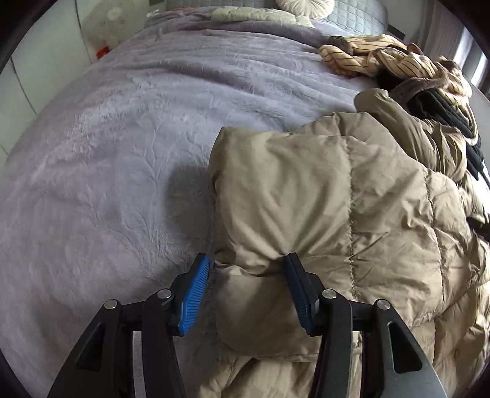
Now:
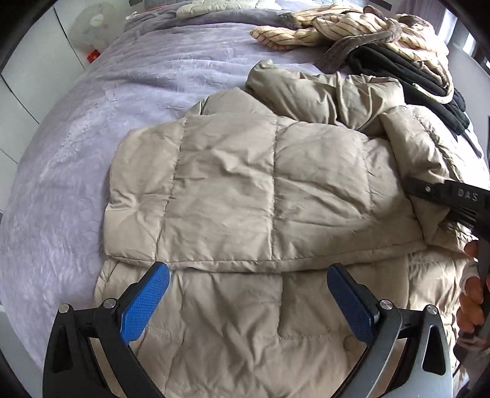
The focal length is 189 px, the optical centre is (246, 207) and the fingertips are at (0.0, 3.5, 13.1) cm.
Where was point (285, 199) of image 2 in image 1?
[446, 249]
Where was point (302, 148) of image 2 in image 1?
[443, 199]
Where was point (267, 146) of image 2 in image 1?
[425, 195]
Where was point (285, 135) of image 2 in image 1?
[432, 184]
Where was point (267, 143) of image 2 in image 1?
[424, 191]
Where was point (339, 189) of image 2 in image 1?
[462, 238]
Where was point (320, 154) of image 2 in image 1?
[452, 206]
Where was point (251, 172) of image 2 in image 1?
[423, 224]
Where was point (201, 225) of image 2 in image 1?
[405, 288]
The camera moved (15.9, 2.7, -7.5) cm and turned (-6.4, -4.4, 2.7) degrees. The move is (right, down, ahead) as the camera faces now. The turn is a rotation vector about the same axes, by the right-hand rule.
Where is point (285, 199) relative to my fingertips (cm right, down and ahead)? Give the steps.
Match in image 1: (446, 249)
Lens distortion: too large to triangulate
Estimated depth ≈ 16.1 cm
Right of the camera = (x − centre x) × depth / focal length = (285 − 246) × 16.1 / 189 = 3.3 cm
Down from the camera = (y − centre y) × depth / focal length = (199 − 207) × 16.1 / 189 = -0.7 cm
Offset = (right, down, depth) − fingertips = (3.3, -0.7, 16.1) − (0.0, 3.5, 13.1) = (3.3, -4.2, 3.0) cm
Between the fingers? no
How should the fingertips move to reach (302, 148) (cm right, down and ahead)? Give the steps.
Match in image 1: (443, 199)
Lens distortion: too large to triangulate
Estimated depth ≈ 16.8 cm
Right of the camera ≈ 5.3 cm
Down from the camera ≈ -5.6 cm
Offset = (right, down, depth) − fingertips = (5.3, -5.6, 16.8) − (0.0, 3.5, 13.1) = (5.3, -9.1, 3.7) cm
Between the fingers? no
